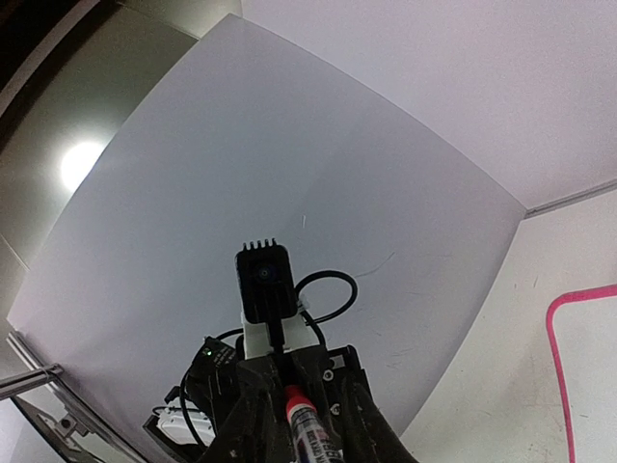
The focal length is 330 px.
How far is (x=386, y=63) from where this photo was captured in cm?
66.3

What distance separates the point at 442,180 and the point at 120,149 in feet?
2.619

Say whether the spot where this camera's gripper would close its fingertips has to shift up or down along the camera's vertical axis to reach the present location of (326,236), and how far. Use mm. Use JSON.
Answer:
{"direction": "up", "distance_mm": 43}

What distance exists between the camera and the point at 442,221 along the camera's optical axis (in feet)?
2.455

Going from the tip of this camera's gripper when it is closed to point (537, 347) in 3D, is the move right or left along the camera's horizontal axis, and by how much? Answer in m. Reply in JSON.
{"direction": "right", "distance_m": 0.391}

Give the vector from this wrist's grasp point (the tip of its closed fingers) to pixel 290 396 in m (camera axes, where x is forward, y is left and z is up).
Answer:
(0.029, 0.007, -0.015)

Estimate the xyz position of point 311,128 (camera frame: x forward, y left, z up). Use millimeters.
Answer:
(762, -24, 246)

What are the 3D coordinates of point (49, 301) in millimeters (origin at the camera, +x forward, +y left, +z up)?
(652, 628, -171)

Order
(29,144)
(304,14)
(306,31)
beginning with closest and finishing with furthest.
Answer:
(304,14) < (306,31) < (29,144)

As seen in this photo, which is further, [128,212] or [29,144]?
[29,144]

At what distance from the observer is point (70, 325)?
0.648 m

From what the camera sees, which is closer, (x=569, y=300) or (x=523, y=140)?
(x=569, y=300)

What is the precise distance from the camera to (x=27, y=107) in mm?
1169

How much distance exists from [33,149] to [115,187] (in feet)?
3.087

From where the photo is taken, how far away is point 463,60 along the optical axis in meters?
0.515

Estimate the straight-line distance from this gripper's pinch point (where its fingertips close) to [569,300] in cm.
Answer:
18.8

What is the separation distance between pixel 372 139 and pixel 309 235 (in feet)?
0.925

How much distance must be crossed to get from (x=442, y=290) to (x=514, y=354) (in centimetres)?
25.6

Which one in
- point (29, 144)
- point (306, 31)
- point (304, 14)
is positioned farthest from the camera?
point (29, 144)

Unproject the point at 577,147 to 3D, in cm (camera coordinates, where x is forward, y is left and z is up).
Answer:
(47.3, -53.5, 16.6)

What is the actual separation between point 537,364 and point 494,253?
38.6 centimetres

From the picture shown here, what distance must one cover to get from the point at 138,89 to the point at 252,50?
746 millimetres

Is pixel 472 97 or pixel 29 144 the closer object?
pixel 472 97

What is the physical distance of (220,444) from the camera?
62mm

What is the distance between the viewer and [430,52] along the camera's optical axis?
21.73 inches

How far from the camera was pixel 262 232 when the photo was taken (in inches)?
28.13

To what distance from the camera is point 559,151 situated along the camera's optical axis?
52.2 cm
